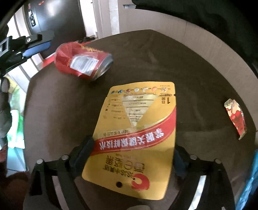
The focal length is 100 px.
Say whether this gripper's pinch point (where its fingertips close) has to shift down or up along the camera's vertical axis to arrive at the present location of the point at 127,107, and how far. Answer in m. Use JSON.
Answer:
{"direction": "up", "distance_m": 0.039}

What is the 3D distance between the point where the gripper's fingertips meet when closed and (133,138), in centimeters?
3.1

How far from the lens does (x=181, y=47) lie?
248 millimetres

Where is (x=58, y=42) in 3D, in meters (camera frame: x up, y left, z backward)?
(1.342, 1.393, -1.264)

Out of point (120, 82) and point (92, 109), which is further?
point (120, 82)

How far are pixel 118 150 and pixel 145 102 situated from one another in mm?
64

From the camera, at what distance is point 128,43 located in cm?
24.3

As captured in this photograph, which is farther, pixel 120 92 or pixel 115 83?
pixel 115 83

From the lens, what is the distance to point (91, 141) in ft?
0.333

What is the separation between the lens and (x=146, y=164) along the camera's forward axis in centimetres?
8.2

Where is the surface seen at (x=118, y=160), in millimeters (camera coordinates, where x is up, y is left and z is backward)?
(-52, 10, -91)

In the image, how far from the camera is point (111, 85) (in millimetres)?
162

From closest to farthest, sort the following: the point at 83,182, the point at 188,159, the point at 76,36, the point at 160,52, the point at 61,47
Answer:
the point at 188,159
the point at 83,182
the point at 61,47
the point at 160,52
the point at 76,36

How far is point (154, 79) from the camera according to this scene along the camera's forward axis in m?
0.168

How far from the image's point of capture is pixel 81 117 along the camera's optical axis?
0.135 metres

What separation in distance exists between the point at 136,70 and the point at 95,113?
0.110 meters

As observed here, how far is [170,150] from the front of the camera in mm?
83

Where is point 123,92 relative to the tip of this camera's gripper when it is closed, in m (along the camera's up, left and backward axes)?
(0.060, 0.007, -0.012)

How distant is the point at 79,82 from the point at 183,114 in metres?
0.191

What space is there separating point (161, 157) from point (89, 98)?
131 mm

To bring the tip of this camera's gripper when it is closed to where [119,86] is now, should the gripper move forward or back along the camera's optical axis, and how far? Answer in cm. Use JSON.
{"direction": "forward", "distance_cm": 2.4}

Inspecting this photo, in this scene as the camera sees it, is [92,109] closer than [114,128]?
No

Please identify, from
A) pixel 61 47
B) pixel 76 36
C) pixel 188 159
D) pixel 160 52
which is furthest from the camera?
pixel 76 36

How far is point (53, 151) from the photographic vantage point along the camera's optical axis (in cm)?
10.8

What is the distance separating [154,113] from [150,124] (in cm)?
1.4

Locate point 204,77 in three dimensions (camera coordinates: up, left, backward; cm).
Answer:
(7.8, -18.2, -17.8)

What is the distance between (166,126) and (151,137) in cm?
2.0
